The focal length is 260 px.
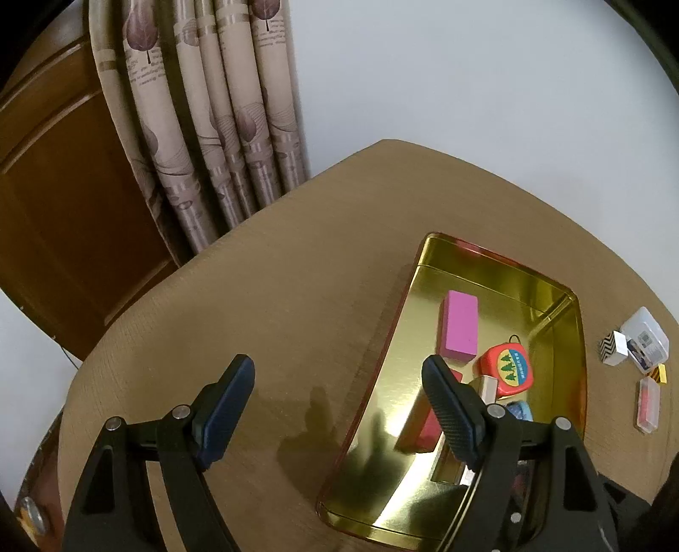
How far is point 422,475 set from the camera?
0.149 metres

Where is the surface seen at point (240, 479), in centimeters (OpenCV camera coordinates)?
(-7.4, 14.8, 15.1)

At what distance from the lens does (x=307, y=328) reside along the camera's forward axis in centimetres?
23.5

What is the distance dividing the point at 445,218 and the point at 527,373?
0.767ft

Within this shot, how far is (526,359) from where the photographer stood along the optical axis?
17.7 centimetres

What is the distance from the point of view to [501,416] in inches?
2.56

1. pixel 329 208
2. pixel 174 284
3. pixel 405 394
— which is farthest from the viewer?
pixel 329 208

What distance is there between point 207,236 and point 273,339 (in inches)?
22.65

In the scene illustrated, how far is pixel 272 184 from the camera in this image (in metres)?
0.736

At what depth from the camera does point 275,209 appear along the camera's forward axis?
349 millimetres

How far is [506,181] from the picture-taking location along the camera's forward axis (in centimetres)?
41.3

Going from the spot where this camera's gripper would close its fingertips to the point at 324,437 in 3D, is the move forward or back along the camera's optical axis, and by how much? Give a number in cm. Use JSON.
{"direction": "forward", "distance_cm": 4.5}

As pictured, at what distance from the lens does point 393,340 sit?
0.217m

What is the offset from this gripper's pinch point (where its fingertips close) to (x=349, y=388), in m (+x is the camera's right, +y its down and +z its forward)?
(0.010, 0.048, 0.069)

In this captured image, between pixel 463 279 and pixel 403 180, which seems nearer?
pixel 463 279

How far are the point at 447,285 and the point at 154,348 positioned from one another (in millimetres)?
305

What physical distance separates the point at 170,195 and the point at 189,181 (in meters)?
0.062

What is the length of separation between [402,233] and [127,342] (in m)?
0.349

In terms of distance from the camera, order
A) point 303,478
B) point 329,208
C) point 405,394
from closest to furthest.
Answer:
point 303,478 < point 405,394 < point 329,208

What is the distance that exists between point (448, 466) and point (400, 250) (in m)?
0.228

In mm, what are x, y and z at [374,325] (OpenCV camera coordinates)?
(34, 36, 235)

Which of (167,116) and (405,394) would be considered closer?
(405,394)

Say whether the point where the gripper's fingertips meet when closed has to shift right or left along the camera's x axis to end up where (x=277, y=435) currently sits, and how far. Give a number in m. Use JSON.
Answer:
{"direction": "left", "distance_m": 0.046}

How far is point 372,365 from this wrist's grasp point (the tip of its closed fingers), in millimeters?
92

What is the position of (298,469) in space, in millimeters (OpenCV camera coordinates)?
(-29, 137, 159)

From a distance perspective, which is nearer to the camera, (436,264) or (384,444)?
(384,444)

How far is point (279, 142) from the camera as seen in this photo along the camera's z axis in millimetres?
653
